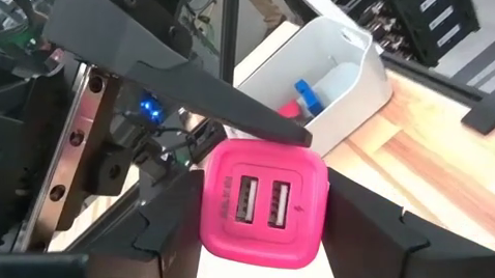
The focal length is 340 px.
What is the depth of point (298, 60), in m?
0.490
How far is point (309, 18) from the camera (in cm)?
53.7
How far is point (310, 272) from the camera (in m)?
0.336
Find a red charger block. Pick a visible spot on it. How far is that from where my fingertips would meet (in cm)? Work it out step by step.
Where the fingertips would meet: at (263, 184), depth ~ 11.0 cm
Red charger block: at (265, 193), depth ~ 9.3 cm
Ahead = object depth - fingertip depth = 9.3 - 11.0 = -1.7 cm
Right of the fingertips ~ -0.1 cm
Down from the fingertips ~ 0.0 cm
Straight-line distance = sqrt(ahead**2 + right**2 + down**2) = sqrt((-1.7)**2 + (-0.1)**2 + 0.0**2) = 1.7 cm
